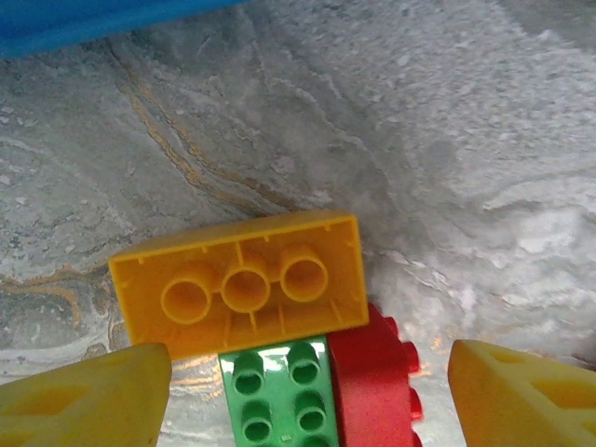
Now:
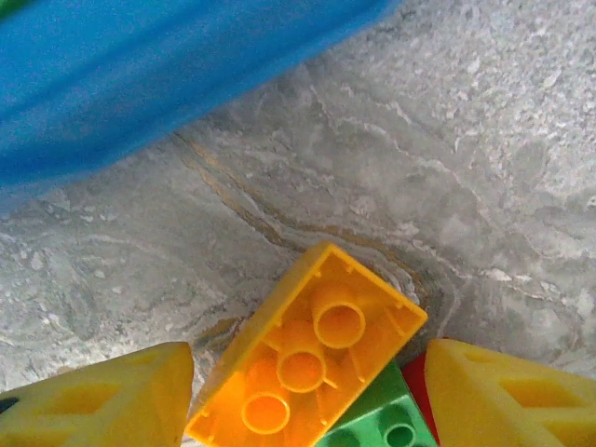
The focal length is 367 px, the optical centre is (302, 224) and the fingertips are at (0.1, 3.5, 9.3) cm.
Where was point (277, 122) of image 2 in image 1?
[216, 68]
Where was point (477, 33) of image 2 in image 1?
[410, 31]
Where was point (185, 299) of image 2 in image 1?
[92, 223]
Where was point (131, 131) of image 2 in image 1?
[56, 23]
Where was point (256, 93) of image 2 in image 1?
[200, 35]
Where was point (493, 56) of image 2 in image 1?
[421, 55]
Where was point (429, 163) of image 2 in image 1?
[351, 139]
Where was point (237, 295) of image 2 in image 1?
[147, 229]
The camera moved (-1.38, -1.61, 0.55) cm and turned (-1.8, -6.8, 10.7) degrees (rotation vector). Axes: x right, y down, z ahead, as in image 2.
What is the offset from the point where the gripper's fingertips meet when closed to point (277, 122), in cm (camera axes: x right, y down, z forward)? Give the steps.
Match in image 1: (216, 68)
Lens distortion: small
Corrected for the turn = (216, 68) rotated by (1.8, 6.8, -10.7) degrees = (232, 73)
Disparity in y = 73 - 122 = -49 px
Pixels from centre = 73 - 224 = -151 px
Depth = (focal length * move down - pixels from centre * move ahead) / disparity = (367 * (-1.61) - (-151) * 0.55) / (-49) = (-590.87 - (-83.05)) / (-49) = -507.82 / (-49) = 10.4 cm
Right of the camera = (x - centre x) * depth / focal length = (277 - 302) * 10.4 / 367 = -0.7 cm
Down from the camera = (y - centre y) * depth / focal length = (122 - 224) * 10.4 / 367 = -2.9 cm
Offset = (right, down, depth) - fingertips = (-0.7, -2.9, 10.4) - (0.1, 3.5, 9.3) = (-0.8, -6.4, 1.1) cm
Is that point where the fingertips would close? no
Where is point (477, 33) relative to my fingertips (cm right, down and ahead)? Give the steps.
Match in image 1: (410, 31)
Lens distortion: small
Corrected for the turn = (410, 31) rotated by (1.8, 6.8, -10.7) degrees = (420, -14)
Disparity in x = 420 - 477 = -57 px
Pixels from centre = 420 - 302 = 118 px
Depth = (focal length * move right - pixels from centre * move ahead) / disparity = (367 * (-1.38) - 118 * 0.55) / (-57) = (-506.46 - 64.9) / (-57) = -571.36 / (-57) = 10.0 cm
Right of the camera = (x - centre x) * depth / focal length = (477 - 302) * 10.0 / 367 = 4.8 cm
Down from the camera = (y - centre y) * depth / focal length = (33 - 224) * 10.0 / 367 = -5.2 cm
Offset = (right, down, depth) - fingertips = (4.8, -5.2, 10.0) - (0.1, 3.5, 9.3) = (4.7, -8.7, 0.7) cm
Is that point where the fingertips would close? no
